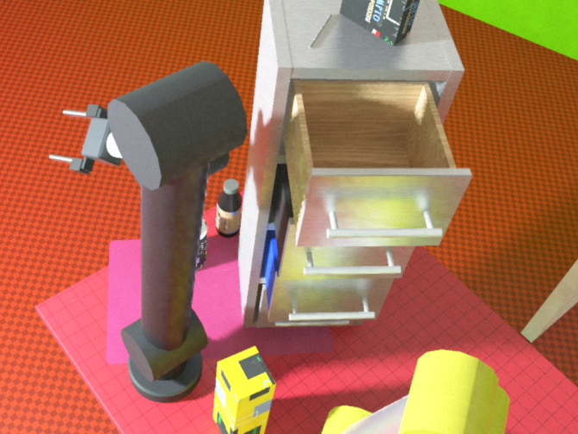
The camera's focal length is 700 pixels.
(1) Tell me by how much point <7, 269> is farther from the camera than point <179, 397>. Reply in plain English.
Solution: 1.11 metres, approximately.
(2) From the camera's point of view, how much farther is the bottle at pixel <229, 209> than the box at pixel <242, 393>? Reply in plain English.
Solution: It's 0.37 metres deeper.
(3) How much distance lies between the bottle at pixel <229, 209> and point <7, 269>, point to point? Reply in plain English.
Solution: Straight line: 1.27 metres.
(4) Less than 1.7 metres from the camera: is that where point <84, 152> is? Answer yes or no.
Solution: Yes
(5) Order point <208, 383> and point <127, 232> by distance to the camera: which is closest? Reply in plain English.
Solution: Should be point <208, 383>.
